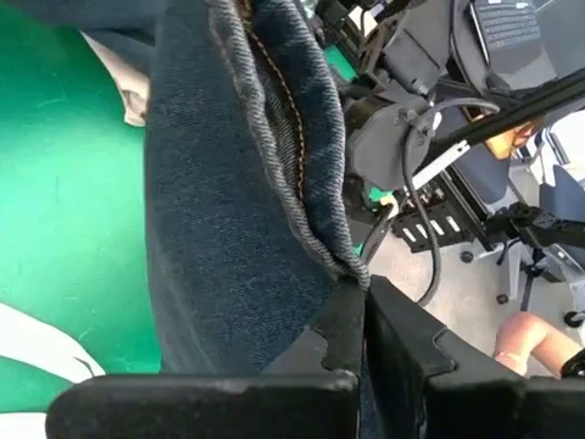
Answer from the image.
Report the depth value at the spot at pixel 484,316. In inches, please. Roughly 89.2 inches.
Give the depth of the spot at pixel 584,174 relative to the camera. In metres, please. That's 2.186 metres.
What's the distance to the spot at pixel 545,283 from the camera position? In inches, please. Depth: 109.4 inches.
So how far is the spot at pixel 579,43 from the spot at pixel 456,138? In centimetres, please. I get 117.1 centimetres.
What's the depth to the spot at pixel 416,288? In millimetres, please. Somewhere near 1977 millimetres.
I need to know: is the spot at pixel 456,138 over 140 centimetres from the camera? No.
